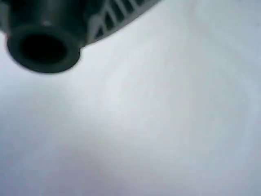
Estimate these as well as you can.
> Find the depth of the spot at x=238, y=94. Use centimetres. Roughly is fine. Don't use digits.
sixteen centimetres
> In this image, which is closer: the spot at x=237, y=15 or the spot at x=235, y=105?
the spot at x=237, y=15
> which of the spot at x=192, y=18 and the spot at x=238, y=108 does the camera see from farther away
the spot at x=238, y=108
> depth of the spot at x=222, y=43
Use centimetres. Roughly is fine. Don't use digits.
fourteen centimetres
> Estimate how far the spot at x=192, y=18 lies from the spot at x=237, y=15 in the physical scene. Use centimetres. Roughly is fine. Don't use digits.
three centimetres
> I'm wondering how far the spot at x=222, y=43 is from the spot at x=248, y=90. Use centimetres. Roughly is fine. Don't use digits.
five centimetres
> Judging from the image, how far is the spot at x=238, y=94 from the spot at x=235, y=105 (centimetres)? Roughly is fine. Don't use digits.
one centimetre
